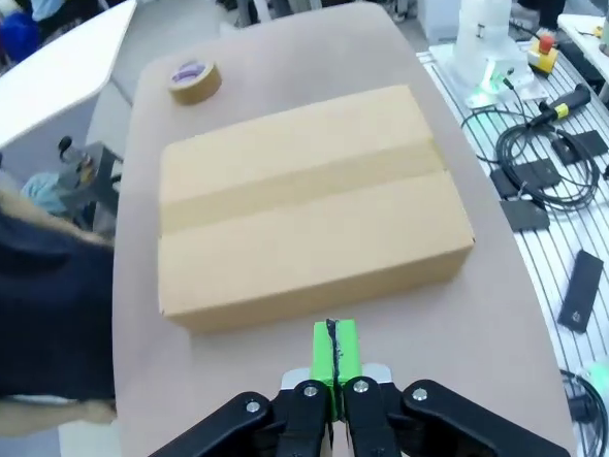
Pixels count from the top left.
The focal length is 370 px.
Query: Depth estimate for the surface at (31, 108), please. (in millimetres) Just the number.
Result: 920
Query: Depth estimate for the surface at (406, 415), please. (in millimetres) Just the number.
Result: 93
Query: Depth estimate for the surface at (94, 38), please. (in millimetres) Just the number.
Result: 1043
